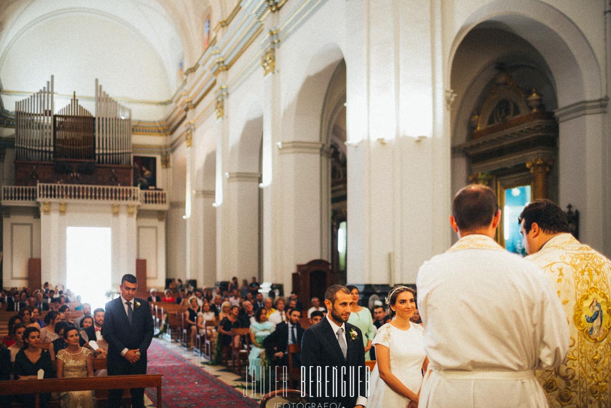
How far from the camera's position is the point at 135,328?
23.2 feet

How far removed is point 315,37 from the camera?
47.0ft

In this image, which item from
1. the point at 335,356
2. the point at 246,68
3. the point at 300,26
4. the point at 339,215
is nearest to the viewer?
the point at 335,356

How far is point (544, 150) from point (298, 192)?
5520mm

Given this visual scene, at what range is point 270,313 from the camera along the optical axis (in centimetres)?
1181

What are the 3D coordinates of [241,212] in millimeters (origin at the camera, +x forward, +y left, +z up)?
(20958, 1987, -276)

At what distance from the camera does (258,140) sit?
68.2 feet

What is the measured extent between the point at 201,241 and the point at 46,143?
29.9 feet

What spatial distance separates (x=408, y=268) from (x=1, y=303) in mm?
14637

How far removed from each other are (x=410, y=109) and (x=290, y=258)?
18.7ft

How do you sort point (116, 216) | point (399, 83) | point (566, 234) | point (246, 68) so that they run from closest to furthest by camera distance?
point (566, 234) < point (399, 83) < point (246, 68) < point (116, 216)

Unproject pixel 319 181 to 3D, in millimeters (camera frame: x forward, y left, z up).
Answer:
(16107, -329, 522)

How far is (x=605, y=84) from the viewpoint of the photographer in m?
11.7

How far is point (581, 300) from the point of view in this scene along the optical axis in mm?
3372

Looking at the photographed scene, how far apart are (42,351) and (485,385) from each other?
620 centimetres

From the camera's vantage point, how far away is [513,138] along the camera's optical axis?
1410 cm

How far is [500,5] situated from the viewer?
38.2 feet

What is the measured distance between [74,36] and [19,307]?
1723cm

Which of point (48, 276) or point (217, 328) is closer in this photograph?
point (217, 328)

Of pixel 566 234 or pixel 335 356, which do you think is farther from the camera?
pixel 335 356

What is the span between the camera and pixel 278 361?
915cm

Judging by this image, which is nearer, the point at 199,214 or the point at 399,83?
the point at 399,83

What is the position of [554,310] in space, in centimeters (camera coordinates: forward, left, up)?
(267, -98, -42)
